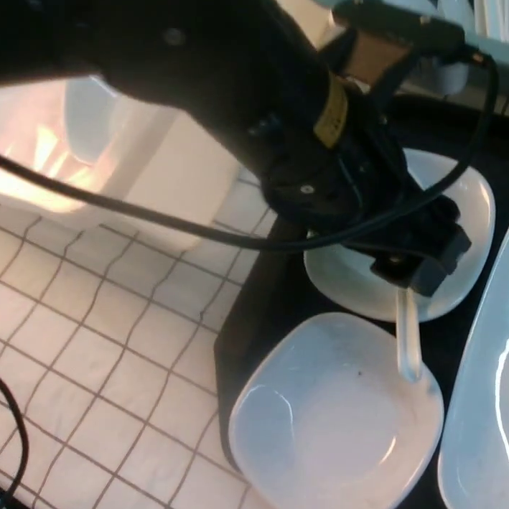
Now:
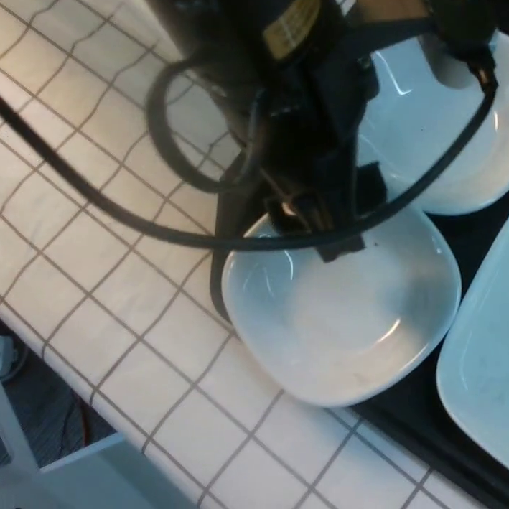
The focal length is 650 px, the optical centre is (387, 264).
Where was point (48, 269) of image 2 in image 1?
[75, 458]
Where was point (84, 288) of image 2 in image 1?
[109, 470]
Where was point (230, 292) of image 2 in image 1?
[238, 447]
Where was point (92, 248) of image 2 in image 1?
[110, 430]
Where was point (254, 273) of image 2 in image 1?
[257, 420]
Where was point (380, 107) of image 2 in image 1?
hidden
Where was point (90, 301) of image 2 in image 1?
[117, 480]
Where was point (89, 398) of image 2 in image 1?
out of view
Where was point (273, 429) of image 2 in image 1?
out of view
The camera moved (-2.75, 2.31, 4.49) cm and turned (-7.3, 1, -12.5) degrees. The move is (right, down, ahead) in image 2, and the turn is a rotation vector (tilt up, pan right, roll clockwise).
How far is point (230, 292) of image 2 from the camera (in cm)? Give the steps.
Match in image 1: (238, 447)
Lens distortion: small
With the camera's turn undone = (238, 447) rotated by (7.3, -1, 12.5) degrees = (203, 325)
Disparity in y = 325 - 292 = 33 px
Pixels from centre = 325 - 264 = 61 px
Depth = (focal length * move down - pixels from centre * move ahead) / disparity = (650 * 2.31 - 61 * 4.49) / 33 = (1501.5 - 273.89) / 33 = 1227.61 / 33 = 37.2 cm
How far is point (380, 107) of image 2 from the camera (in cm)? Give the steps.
Match in image 1: hidden, so can't triangulate
Depth by eye ≈ 41.9 cm
